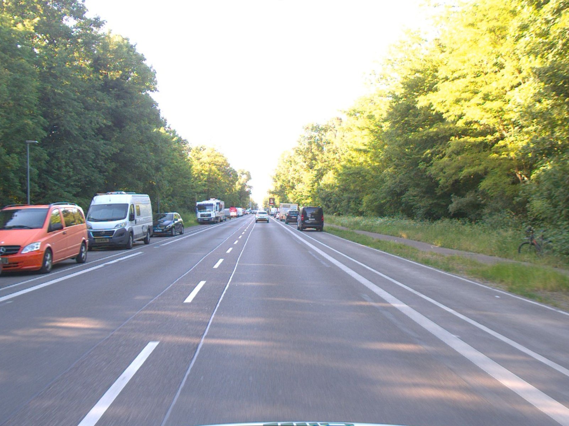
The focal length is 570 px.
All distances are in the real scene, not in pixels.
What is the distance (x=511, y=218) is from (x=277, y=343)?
20629 millimetres

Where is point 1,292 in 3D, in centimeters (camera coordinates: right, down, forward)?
(-585, 156, 1181)

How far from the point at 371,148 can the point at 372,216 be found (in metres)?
6.05

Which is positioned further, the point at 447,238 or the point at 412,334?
the point at 447,238

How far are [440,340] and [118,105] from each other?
133 ft

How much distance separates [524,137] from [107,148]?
97.1 feet

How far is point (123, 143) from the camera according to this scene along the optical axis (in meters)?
45.6

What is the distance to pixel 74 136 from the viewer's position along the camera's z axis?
3827 cm

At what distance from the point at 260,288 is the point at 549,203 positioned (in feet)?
53.0

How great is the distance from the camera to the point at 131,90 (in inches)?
1855

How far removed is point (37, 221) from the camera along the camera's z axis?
18083mm

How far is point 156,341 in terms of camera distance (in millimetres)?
6689

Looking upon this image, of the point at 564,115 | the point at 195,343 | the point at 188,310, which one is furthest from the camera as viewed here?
the point at 564,115

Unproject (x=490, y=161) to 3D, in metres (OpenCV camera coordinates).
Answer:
(10.44, -2.50, 29.15)

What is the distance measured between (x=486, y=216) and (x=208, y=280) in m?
20.5

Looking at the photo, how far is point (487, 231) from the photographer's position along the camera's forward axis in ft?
86.8

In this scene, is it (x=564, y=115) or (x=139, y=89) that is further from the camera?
(x=139, y=89)

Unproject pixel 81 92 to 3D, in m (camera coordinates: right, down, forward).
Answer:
(-14.36, -8.14, 40.52)

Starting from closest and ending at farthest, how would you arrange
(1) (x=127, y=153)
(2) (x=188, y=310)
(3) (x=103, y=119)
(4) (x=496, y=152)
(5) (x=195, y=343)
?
(5) (x=195, y=343), (2) (x=188, y=310), (4) (x=496, y=152), (3) (x=103, y=119), (1) (x=127, y=153)

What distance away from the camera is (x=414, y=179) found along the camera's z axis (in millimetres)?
33887

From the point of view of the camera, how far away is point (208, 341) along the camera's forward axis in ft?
22.2

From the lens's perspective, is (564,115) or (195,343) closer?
(195,343)

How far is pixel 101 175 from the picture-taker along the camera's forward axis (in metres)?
40.6
